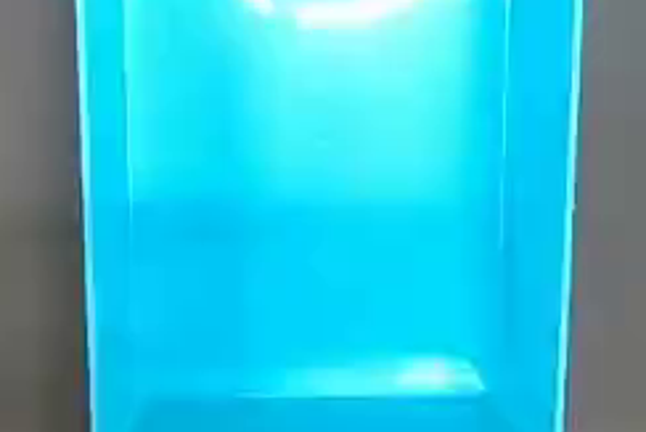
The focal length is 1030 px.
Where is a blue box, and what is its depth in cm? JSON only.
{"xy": [326, 149], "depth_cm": 59.4}
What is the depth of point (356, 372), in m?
0.618
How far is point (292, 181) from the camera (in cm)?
59.7
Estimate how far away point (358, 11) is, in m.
0.581
